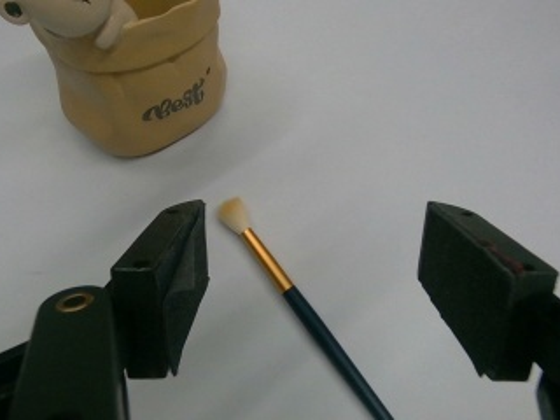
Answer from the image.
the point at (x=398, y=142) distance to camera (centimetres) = 22
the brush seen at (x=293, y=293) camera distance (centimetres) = 18
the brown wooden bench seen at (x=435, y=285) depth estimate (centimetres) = not in the image
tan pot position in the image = (x=140, y=86)
